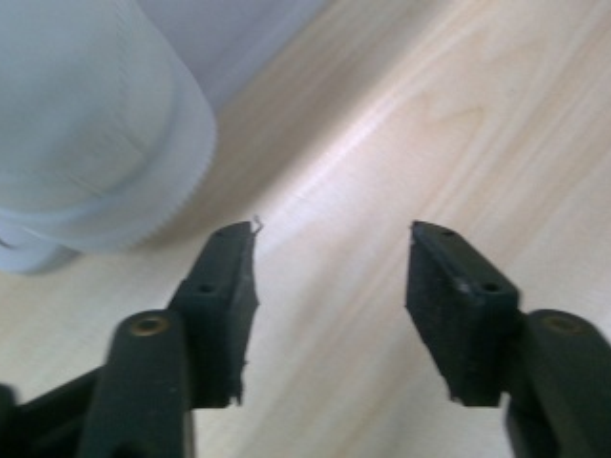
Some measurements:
Of the point at (379, 92) and the point at (455, 430), which has the smaller depth? Reply in plain English.
=> It's the point at (455, 430).
What's the depth of the point at (228, 201) in this frame? Reply in plain English.
=> About 16.9 centimeters from the camera.
What is the distance between the camera and the point at (71, 392)? Reply in plain English.
=> 6.4 centimeters.
Check whether the point at (529, 147) lies at a greater depth than the point at (83, 208). Return a boolean.
=> true
